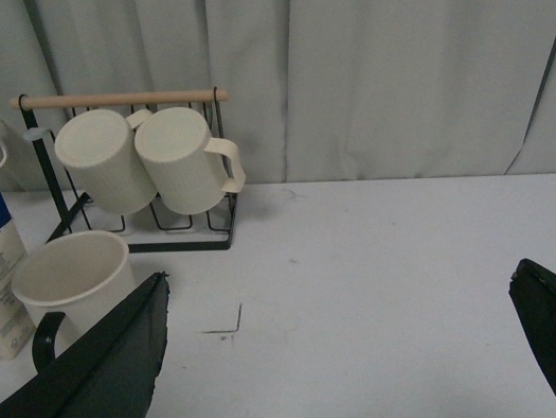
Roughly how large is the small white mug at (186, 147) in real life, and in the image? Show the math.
Real size: about 11.6 cm
Edge pixels: (166, 109), (216, 204)
Size in the image = sqrt((216 - 166)^2 + (204 - 109)^2) = 107 px
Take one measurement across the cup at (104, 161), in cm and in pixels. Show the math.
Real size: about 11.2 cm
Edge pixels: (101, 109), (108, 212)
Size in the image = sqrt((108 - 101)^2 + (212 - 109)^2) = 103 px
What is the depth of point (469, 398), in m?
0.34
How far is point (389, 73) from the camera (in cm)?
52.2
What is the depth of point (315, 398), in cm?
34.2
